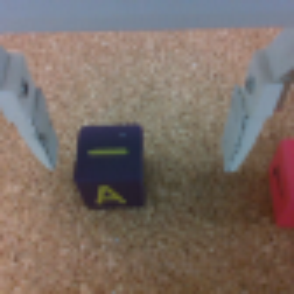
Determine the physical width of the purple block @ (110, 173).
34 mm
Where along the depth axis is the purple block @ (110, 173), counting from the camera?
185 mm
